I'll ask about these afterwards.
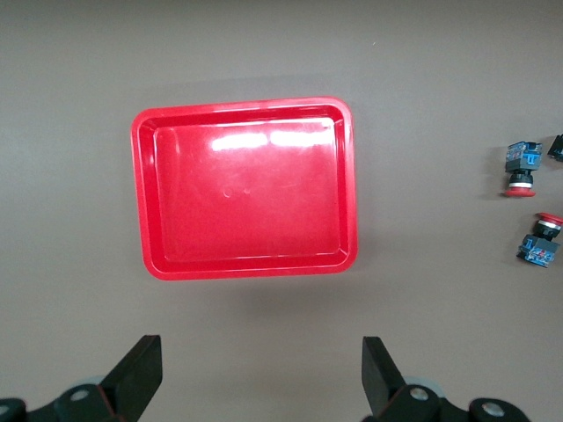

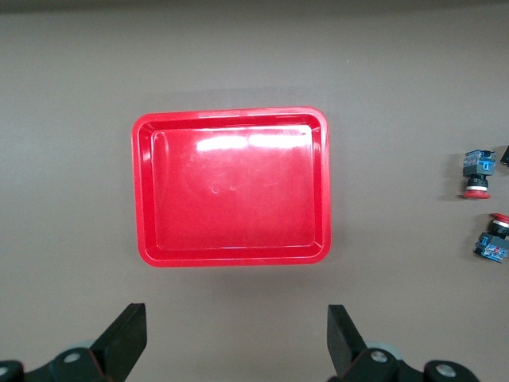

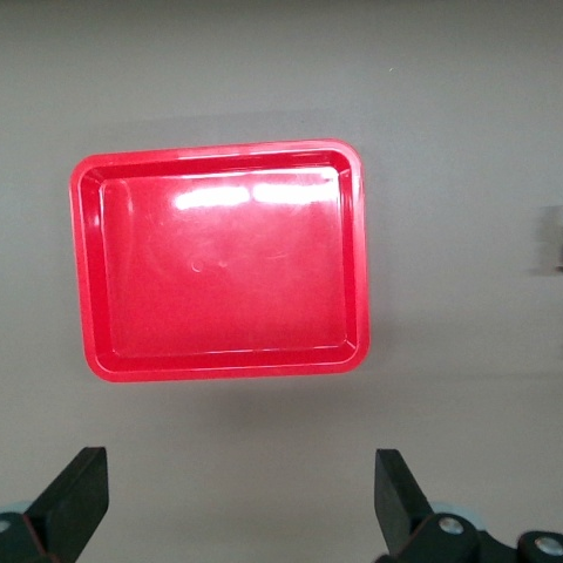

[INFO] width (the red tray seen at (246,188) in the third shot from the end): 0.330m
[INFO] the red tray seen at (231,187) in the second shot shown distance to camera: 0.548m
